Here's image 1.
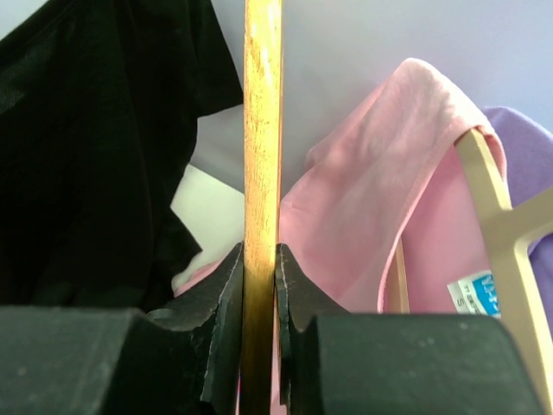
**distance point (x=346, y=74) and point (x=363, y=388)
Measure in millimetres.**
389 millimetres

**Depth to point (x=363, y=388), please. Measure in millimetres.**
30 millimetres

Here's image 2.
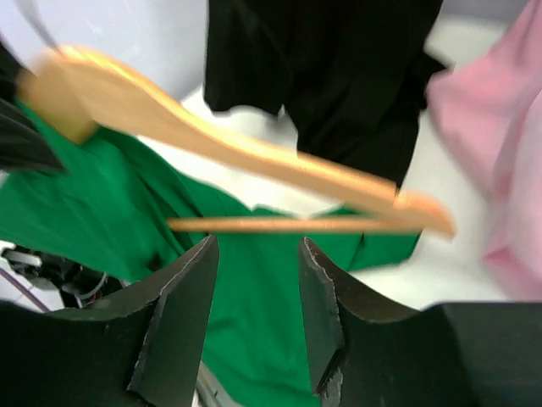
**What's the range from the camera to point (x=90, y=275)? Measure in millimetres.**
497 millimetres

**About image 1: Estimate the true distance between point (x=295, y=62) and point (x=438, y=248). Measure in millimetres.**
274 millimetres

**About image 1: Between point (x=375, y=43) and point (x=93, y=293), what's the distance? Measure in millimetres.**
428 millimetres

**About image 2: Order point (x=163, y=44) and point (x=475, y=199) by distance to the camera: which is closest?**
point (x=475, y=199)

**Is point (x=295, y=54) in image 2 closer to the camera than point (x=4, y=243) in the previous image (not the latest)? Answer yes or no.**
no

